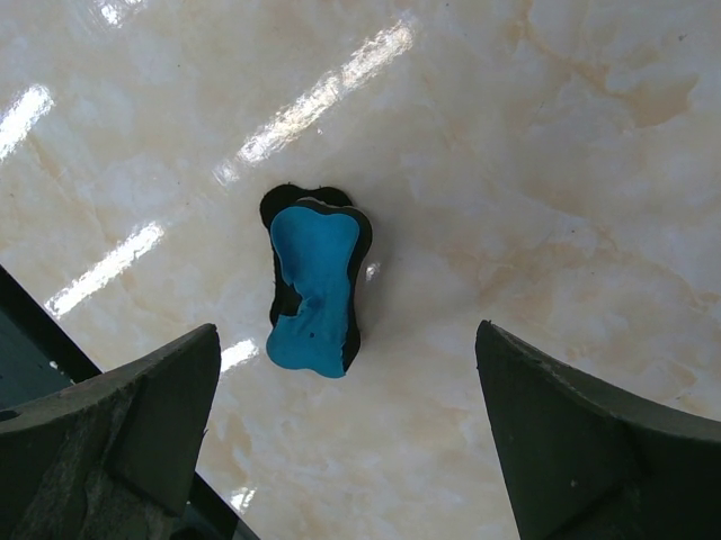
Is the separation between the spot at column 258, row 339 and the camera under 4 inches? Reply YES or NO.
NO

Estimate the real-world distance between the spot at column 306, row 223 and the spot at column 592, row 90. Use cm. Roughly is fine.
Around 11 centimeters, point to point.

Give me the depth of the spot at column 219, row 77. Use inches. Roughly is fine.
It's about 6 inches away.

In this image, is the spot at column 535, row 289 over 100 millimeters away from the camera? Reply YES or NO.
YES

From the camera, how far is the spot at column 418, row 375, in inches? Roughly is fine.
Its depth is about 8 inches.

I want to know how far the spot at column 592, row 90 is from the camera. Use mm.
Maybe 146 millimeters.

